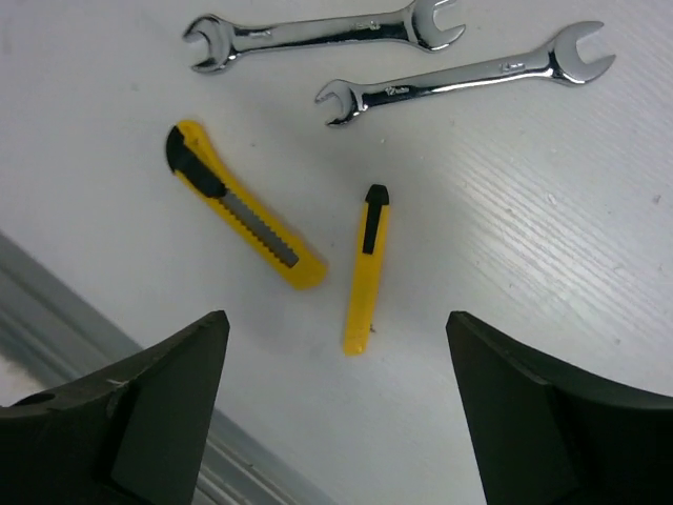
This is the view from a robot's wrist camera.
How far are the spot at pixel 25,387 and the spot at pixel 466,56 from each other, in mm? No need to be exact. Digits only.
379
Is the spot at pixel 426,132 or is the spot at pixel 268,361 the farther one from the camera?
spot at pixel 268,361
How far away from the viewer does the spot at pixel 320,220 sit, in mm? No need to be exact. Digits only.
248
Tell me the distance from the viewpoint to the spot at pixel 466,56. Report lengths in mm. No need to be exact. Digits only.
218
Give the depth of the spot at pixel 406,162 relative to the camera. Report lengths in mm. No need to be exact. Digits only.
233
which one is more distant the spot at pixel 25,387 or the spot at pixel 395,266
spot at pixel 25,387
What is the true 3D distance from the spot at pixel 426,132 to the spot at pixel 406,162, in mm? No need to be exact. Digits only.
20
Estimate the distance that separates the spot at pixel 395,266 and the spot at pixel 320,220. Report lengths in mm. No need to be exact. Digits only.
53
